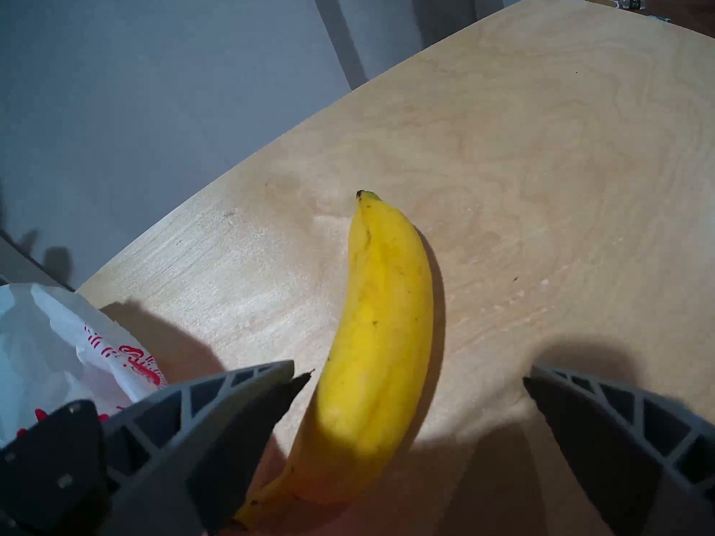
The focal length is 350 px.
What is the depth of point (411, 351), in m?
0.119
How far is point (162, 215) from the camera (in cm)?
124.4
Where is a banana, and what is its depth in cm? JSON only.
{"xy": [365, 399], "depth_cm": 10.7}
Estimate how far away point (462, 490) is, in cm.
11.3
